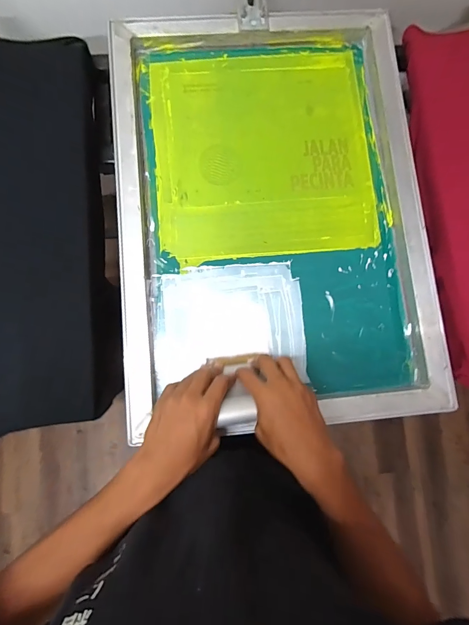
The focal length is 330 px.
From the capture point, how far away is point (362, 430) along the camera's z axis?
1.367 meters

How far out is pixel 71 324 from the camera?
50.4 centimetres

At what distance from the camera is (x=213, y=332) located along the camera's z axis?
20.16 inches

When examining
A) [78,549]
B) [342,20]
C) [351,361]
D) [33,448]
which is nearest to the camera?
[78,549]

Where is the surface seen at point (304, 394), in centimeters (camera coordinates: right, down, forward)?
(7.8, 9.2, 37.1)

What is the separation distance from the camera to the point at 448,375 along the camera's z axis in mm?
484

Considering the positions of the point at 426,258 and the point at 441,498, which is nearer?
the point at 426,258

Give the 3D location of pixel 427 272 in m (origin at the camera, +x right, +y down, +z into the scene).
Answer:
(0.296, -0.063, 0.505)

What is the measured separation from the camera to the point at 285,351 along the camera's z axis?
1.640 feet

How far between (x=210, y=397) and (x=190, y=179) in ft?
1.150

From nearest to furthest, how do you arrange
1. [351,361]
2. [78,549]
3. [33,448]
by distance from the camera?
[78,549] → [351,361] → [33,448]

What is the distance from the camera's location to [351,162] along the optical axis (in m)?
0.547

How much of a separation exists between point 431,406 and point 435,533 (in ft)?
3.894

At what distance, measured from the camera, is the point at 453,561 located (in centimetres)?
128.3

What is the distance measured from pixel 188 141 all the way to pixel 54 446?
4.109 ft

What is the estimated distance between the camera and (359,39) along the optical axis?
0.570 m

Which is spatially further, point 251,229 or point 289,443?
point 251,229

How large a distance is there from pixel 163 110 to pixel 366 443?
136.3 centimetres

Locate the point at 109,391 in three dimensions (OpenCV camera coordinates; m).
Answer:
(-0.195, 0.123, 0.518)

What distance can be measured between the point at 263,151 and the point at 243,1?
0.801ft

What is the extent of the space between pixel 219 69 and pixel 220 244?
30.9cm

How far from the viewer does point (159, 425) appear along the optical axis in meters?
0.356

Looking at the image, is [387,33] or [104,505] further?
[387,33]
